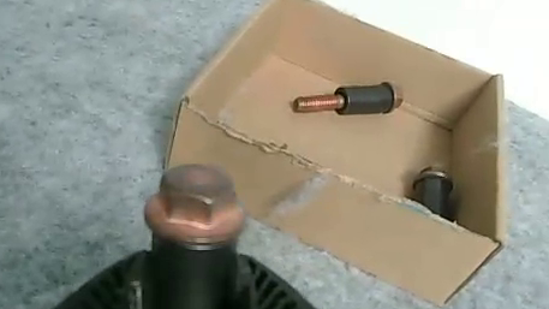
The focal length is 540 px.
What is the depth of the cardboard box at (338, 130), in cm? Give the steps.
Real size: about 14.9 cm
Opposite edges: (203, 70), (505, 206)
Size in the image = sqrt((505 - 203)^2 + (206 - 70)^2) = 331 px
Distance from the camera = focal length * real size / size in the image = 540 * 14.9 / 331 = 24.3 cm
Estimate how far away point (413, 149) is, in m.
0.336
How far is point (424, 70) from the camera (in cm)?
34.4
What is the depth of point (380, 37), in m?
0.343
